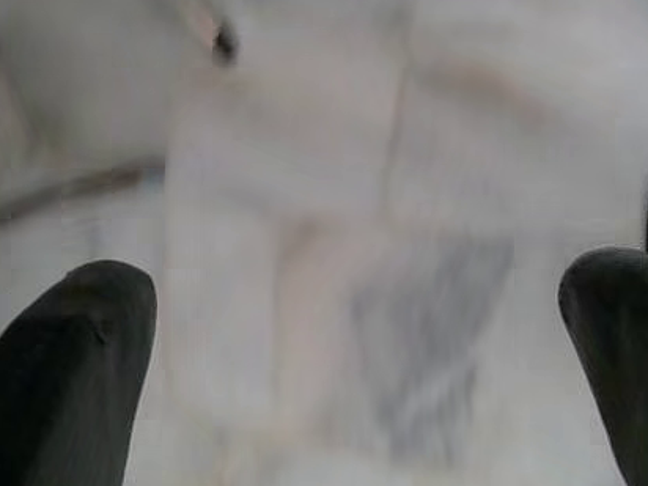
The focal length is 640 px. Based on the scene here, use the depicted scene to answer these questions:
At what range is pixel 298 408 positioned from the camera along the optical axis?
687mm

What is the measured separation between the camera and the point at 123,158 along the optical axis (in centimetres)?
78.5

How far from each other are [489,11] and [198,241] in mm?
395

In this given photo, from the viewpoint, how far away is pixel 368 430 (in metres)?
0.662

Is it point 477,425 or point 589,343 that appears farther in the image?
point 477,425

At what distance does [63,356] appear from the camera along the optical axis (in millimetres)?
69

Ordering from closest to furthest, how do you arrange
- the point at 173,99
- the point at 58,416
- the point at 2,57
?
the point at 58,416 < the point at 173,99 < the point at 2,57

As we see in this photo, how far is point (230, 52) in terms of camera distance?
0.715 meters

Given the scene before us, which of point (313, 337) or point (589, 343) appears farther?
point (313, 337)

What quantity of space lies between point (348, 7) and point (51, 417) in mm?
647

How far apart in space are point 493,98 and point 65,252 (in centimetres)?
54.9

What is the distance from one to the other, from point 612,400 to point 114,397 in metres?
0.068

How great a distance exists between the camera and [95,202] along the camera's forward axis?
2.610ft

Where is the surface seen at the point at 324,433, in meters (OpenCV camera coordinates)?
(0.001, 0.204, 0.679)

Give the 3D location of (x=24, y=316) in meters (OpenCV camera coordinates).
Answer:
(-0.036, 0.009, 0.077)

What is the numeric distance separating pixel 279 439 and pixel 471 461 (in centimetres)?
20.6

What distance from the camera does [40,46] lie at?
817 mm

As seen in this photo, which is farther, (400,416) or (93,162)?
(93,162)

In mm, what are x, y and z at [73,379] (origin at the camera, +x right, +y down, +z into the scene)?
(-27, 15, 67)

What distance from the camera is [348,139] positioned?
26.02 inches

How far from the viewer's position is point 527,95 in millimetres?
604

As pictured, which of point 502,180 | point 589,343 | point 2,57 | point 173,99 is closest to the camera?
point 589,343

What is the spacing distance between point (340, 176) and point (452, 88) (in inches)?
5.60
